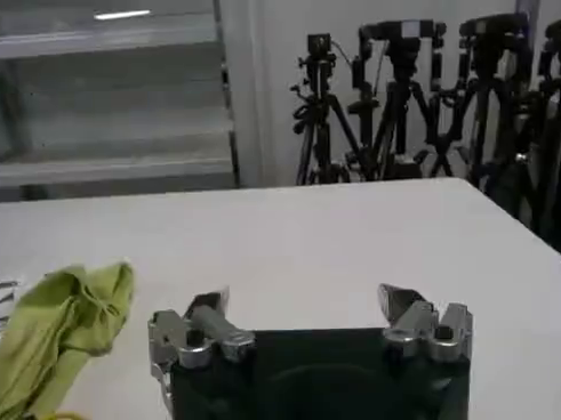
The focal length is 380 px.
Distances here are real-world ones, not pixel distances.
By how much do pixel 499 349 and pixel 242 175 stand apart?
923mm

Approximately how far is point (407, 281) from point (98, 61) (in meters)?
1.461

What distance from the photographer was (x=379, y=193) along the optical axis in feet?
2.013

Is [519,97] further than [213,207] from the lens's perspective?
Yes

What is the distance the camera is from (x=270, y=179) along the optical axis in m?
1.690

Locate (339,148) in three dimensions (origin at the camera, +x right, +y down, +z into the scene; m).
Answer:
(0.243, -0.247, 1.536)

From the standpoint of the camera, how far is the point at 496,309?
0.325 m

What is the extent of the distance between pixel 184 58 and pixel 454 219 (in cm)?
121.9

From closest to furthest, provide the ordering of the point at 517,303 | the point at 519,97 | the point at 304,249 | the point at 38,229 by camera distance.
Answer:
the point at 517,303, the point at 304,249, the point at 38,229, the point at 519,97

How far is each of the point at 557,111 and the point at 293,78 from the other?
0.955m

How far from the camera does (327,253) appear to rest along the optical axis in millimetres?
444

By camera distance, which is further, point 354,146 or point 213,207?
point 354,146

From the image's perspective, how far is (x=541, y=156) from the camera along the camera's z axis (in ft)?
3.858

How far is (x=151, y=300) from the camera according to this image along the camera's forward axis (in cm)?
38.6

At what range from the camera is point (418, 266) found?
1.320 ft

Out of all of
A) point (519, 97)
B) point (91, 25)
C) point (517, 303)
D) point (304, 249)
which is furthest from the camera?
point (91, 25)

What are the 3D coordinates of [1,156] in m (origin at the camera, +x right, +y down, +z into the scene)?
(-1.029, -0.195, 1.438)

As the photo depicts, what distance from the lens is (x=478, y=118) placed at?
1.167 m

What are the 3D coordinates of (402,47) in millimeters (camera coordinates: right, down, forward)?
(369, -490, 1129)

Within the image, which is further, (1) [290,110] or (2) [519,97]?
(1) [290,110]

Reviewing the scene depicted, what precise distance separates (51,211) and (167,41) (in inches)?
24.20

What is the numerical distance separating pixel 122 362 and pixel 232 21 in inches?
39.62

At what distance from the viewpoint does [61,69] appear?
4.753ft
